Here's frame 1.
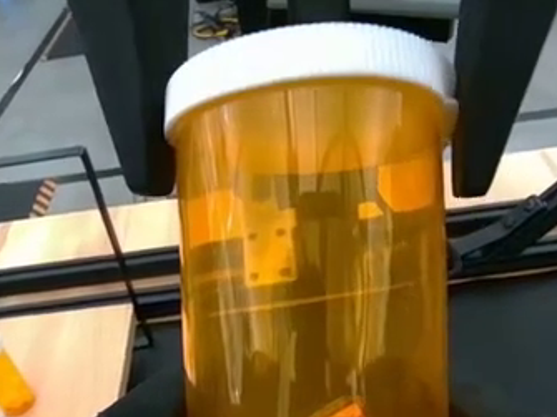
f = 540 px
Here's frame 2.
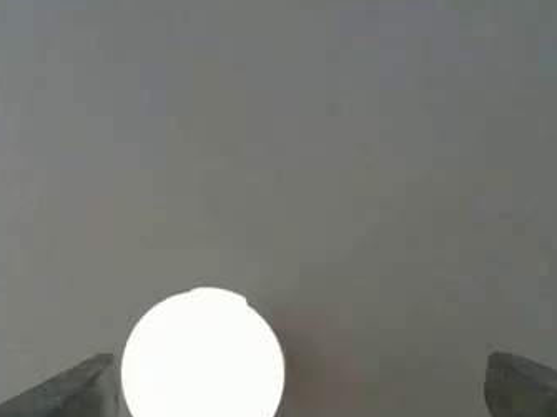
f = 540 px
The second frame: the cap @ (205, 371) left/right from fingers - 2.3 cm left.
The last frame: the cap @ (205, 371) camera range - 15.7 cm.
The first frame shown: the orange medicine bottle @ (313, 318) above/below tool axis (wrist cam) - 2.9 cm up.
